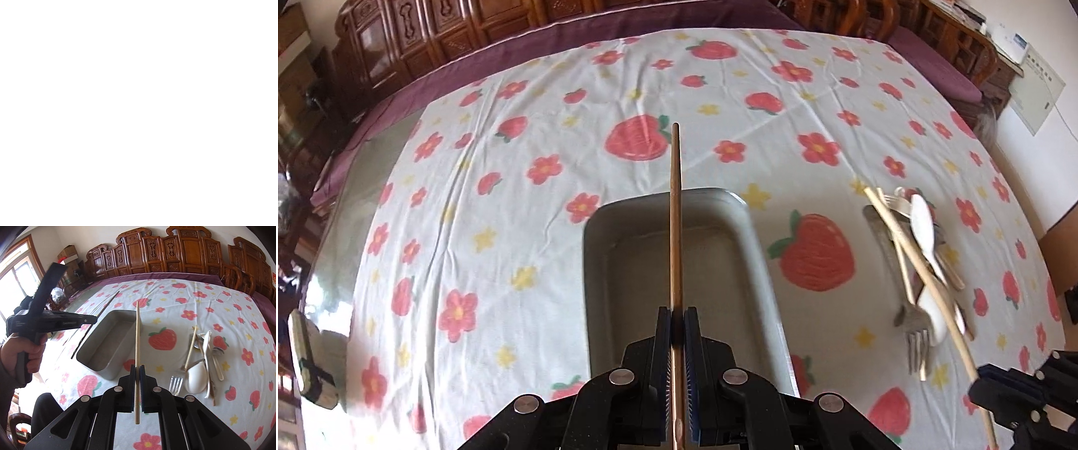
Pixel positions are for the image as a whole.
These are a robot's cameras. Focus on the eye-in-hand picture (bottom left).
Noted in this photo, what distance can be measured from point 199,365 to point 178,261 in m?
1.210

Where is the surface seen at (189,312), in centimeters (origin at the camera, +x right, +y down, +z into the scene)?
(18.2, -10.4, 33.0)

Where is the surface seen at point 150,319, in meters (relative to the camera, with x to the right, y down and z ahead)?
(0.044, -0.081, 0.357)

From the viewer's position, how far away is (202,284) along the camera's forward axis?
1.494 ft

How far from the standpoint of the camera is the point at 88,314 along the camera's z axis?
1.687ft

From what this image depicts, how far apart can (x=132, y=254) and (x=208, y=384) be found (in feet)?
4.984

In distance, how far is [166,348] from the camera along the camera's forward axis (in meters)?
0.267

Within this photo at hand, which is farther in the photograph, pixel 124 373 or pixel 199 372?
pixel 124 373

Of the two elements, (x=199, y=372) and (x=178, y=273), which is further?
(x=178, y=273)

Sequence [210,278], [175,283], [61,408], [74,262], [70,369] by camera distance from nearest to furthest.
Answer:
[61,408] < [70,369] < [175,283] < [210,278] < [74,262]

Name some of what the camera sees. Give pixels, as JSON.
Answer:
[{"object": "chopstick", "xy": [137, 333]}]

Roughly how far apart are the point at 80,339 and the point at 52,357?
182mm

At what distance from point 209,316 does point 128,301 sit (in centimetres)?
35.8

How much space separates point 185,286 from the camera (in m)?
0.462

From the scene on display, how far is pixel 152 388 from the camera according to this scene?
0.276 ft

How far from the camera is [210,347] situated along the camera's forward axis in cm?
23.0

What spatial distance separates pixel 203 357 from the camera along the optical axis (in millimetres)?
219

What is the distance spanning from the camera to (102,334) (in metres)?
0.339
